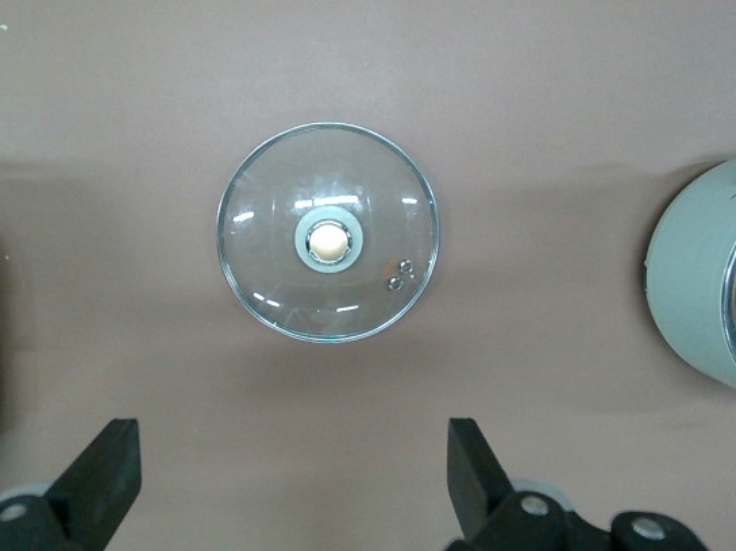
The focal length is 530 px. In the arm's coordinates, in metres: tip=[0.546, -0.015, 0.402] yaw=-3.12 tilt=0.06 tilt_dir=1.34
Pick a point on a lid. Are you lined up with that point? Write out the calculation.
Lid: at (328, 227)
Going straight down, the gripper lands at: (322, 246)
Gap right in the picture: about 0.005 m
Gap up in the picture: about 0.018 m
Picture right, in the arm's axes = (cos(yaw), sin(yaw)) = (cos(-3.12), sin(-3.12)) = (-1.000, -0.022)
Picture up, in the arm's axes = (-sin(yaw), cos(yaw)) = (0.022, -1.000)
Move = gap right * picture right + gap up * picture up = 0.005 * (-1.000, -0.022) + 0.018 * (0.022, -1.000) = (-0.005, -0.018) m
Target = tip + move = (0.546, -0.015) + (-0.005, -0.018) = (0.541, -0.033) m
Distance to move = sqrt((-0.005)^2 + (-0.018)^2) = 0.019 m
Lined up (within 0.02 m)? 0.019 < 0.02, so yes
